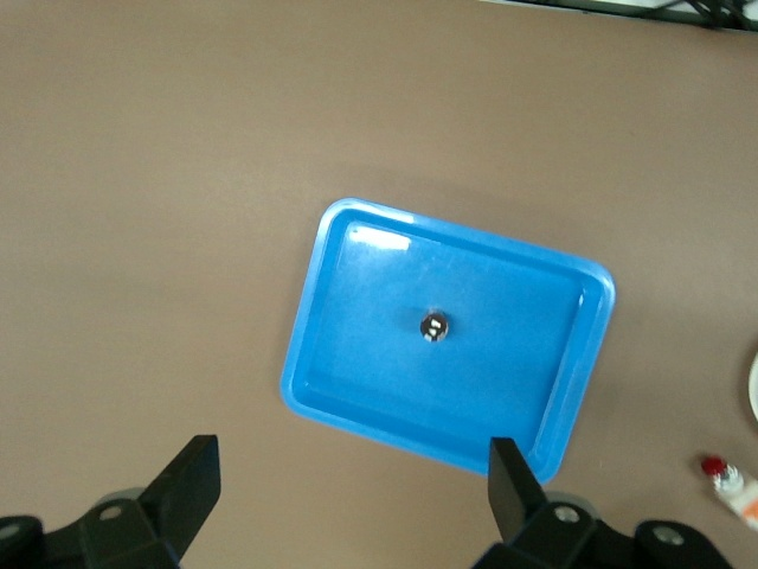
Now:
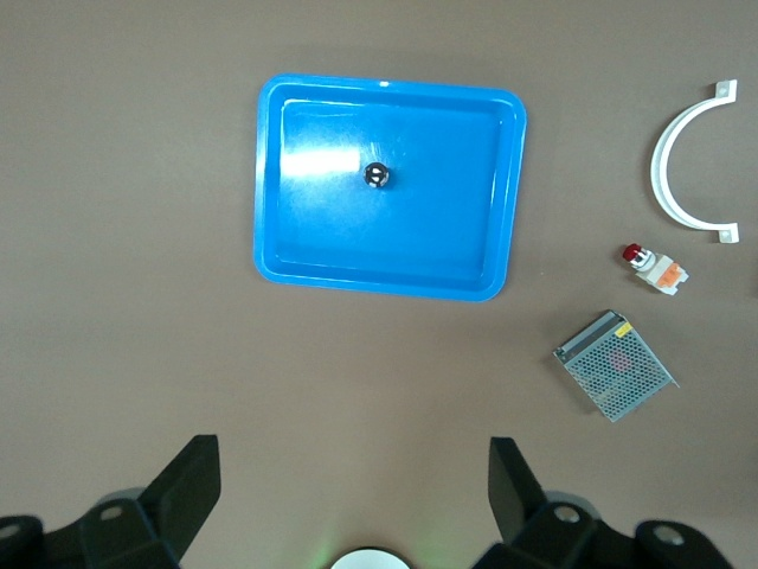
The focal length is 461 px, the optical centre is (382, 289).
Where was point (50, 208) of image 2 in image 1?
[80, 281]
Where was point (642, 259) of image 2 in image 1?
[728, 478]
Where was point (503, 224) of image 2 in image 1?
[568, 406]
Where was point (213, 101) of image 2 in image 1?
[273, 208]
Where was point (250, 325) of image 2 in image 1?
[261, 450]
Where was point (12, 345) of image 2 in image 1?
[5, 414]
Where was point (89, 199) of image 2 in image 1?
[122, 281]
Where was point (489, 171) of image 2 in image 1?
[561, 340]
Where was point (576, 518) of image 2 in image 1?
on the gripper
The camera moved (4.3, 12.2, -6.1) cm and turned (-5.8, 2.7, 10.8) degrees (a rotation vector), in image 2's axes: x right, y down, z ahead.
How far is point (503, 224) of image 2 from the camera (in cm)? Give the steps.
Match in image 1: (568, 406)
Lens distortion: small
With the camera's turn undone = (568, 406) rotated by (5.8, -2.7, -10.8) degrees = (554, 323)
Shift in y = 323 - 224 = 99 px
Pixels from centre = 323 - 289 = 34 px
Depth = (focal length × move down - pixels from centre × move ahead) / shift = (461 × 12.2 - 34 × (-6.1)) / 99 = (5624.2 - (-207.4)) / 99 = 5831.6 / 99 = 58.9 cm
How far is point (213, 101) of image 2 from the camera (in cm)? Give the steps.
Match in image 1: (273, 208)
Lens distortion: small
With the camera's turn undone = (273, 208) rotated by (5.8, -2.7, -10.8) degrees = (229, 183)
Shift in y = 183 - 101 = 82 px
Pixels from centre = 183 - 289 = -106 px
Depth = (focal length × move down - pixels from centre × move ahead) / shift = (461 × 12.2 - (-106) × (-6.1)) / 82 = (5624.2 - 646.6) / 82 = 4977.6 / 82 = 60.7 cm
